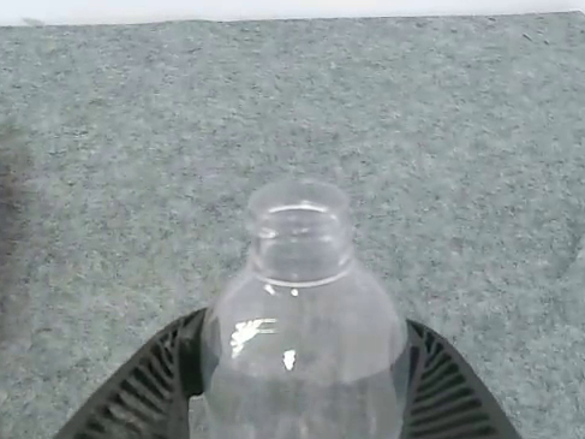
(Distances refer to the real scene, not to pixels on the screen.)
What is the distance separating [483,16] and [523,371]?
0.386 meters

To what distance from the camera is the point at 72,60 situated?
420mm

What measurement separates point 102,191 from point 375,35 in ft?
0.955

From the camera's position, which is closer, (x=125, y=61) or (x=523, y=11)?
(x=125, y=61)

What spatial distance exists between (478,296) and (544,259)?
62 mm

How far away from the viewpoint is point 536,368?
299 mm

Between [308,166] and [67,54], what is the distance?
20.9cm

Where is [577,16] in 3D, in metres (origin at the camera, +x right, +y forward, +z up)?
(0.303, 0.570, 0.216)

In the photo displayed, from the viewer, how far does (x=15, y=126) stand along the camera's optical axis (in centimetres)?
36.8

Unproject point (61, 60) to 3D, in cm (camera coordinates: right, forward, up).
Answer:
(-17.5, 41.8, 12.0)

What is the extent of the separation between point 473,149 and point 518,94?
0.316 feet

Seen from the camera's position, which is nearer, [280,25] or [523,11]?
[280,25]

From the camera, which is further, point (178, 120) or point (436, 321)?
point (178, 120)

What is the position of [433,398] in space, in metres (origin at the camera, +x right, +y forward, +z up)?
(0.026, 0.099, -0.033)

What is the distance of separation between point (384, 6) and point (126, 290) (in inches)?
14.40

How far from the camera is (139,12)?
457mm

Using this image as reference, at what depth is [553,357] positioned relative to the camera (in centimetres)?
30.5

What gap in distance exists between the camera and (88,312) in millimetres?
290

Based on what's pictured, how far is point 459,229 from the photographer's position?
0.359 metres

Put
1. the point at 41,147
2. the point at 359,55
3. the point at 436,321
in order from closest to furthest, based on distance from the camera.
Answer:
the point at 436,321 < the point at 41,147 < the point at 359,55

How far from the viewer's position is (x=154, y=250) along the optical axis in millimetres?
319

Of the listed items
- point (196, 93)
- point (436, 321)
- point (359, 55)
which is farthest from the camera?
point (359, 55)

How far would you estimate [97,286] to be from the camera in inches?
11.80
